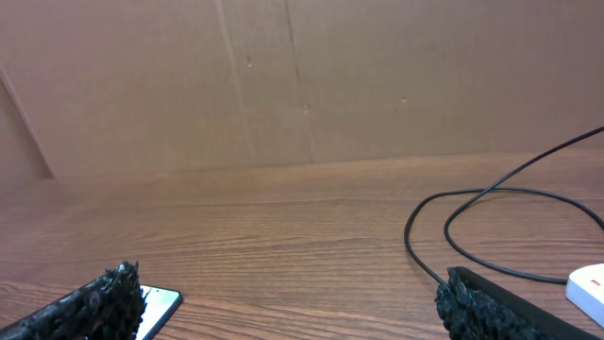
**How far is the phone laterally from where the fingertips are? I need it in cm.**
16.0 left

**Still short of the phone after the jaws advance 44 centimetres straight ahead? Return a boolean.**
False

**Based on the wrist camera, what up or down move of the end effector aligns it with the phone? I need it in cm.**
21.8 down

